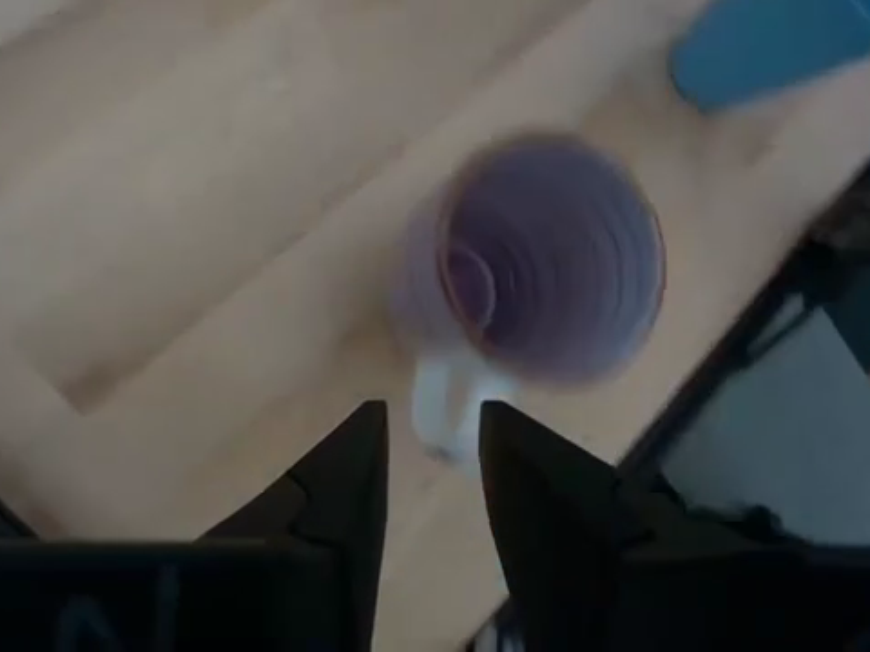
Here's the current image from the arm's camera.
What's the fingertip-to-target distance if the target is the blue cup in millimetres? 308mm, roughly.
